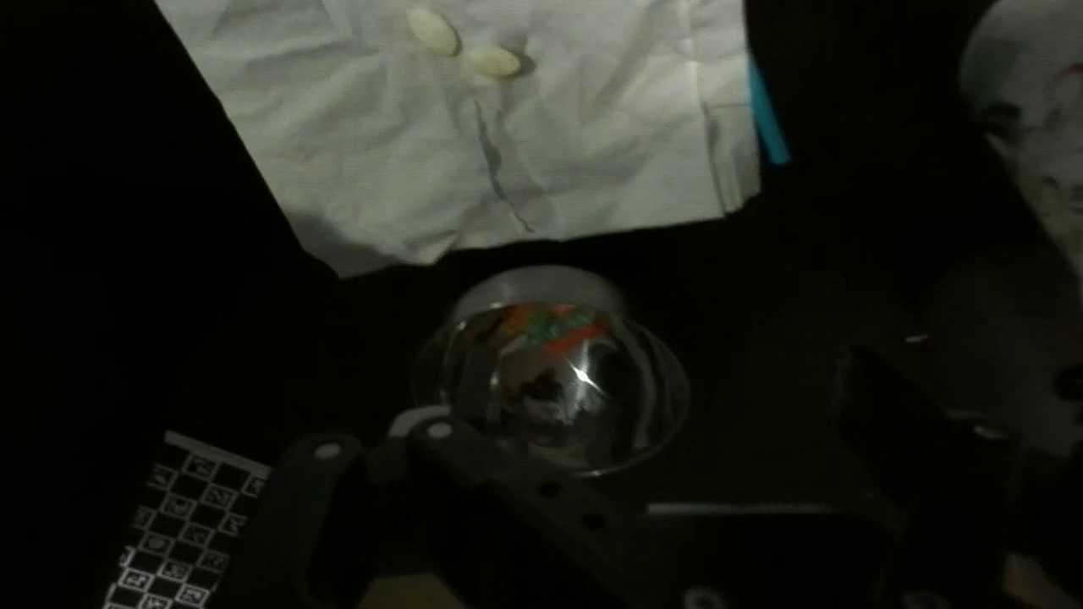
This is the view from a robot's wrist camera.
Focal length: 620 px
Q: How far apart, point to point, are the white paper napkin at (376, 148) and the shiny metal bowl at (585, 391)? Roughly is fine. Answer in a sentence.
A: The straight-line distance between the white paper napkin at (376, 148) and the shiny metal bowl at (585, 391) is 15 cm.
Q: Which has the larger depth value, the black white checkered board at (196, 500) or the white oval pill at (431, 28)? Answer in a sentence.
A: Of the black white checkered board at (196, 500) and the white oval pill at (431, 28), the one sitting further away is the black white checkered board.
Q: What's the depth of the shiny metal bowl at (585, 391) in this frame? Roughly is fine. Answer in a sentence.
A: The shiny metal bowl at (585, 391) has a depth from the camera of 31 cm.
